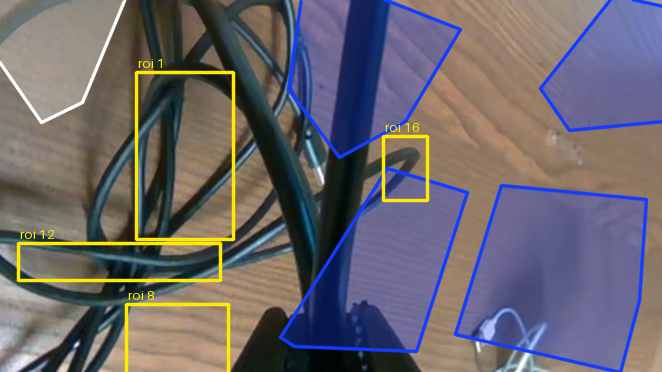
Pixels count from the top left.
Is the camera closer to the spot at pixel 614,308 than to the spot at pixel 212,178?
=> No.
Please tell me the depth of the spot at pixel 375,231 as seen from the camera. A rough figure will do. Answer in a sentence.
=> I'd estimate 332 millimeters.
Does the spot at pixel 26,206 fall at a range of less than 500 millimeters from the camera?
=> Yes.
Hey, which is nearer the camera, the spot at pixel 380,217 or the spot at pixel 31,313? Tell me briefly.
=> Closer: the spot at pixel 31,313
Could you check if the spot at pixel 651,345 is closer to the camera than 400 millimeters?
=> No.
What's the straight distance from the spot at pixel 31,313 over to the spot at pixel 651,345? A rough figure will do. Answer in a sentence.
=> I get 869 millimeters.
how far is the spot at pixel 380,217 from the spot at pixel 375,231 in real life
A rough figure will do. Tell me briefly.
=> ~10 millimeters
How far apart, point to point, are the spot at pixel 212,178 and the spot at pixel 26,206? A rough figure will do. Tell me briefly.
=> Just about 79 millimeters.
